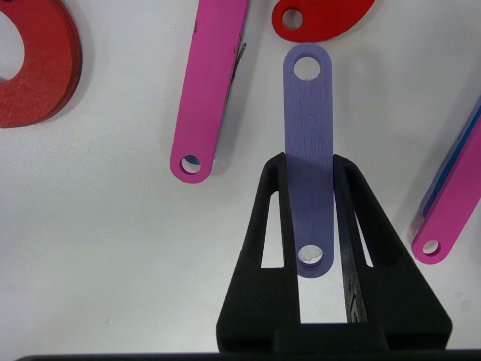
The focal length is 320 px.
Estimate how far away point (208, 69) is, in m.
0.14
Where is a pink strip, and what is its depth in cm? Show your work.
Location: (209, 90)
Opposite edges: (183, 84), (228, 93)
Size in pixels = √((228 − 183)² + (93 − 84)²) = 46 px
Actual size ≈ 2.1 cm
Distance = focal length × actual size / size in pixels = 320 × 2.1 / 46 = 14.6 cm
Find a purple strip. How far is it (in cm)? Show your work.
Location: (308, 115)
Opposite edges: (307, 43), (310, 277)
Size in pixels = √((310 − 307)² + (277 − 43)²) = 234 px
Actual size ≈ 9.0 cm
Distance = focal length × actual size / size in pixels = 320 × 9.0 / 234 = 12.3 cm
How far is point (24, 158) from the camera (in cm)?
16.0
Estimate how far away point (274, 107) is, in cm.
15.8
